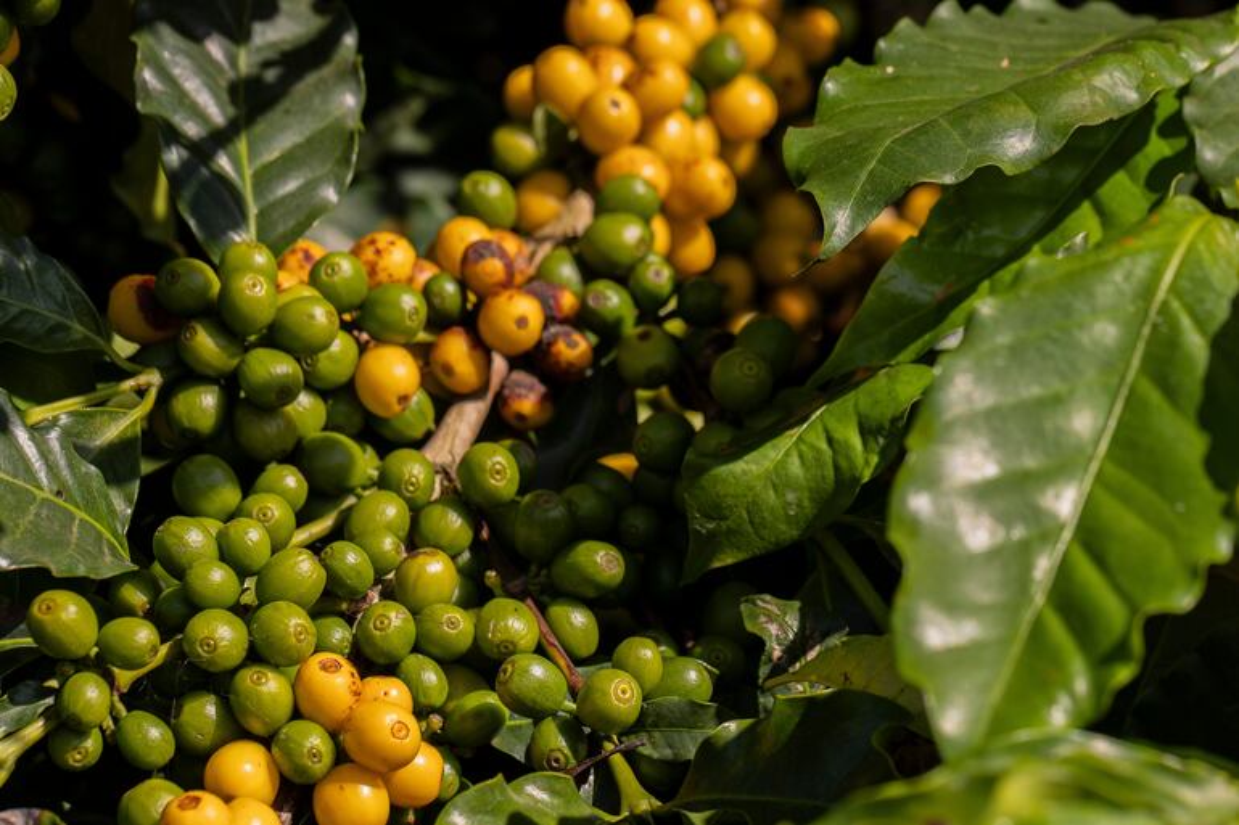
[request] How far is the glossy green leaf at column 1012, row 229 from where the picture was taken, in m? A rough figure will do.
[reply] 0.38 m or so.
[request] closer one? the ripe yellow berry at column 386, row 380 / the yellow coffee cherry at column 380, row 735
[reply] I'd say the yellow coffee cherry.
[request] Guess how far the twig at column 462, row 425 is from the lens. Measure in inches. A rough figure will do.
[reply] That's 16 in.
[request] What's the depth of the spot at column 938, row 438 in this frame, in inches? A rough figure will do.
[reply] Its depth is about 12 in.
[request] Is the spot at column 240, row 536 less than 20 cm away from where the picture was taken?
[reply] no
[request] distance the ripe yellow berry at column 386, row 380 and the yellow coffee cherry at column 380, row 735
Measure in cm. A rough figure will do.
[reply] Approximately 8 cm.
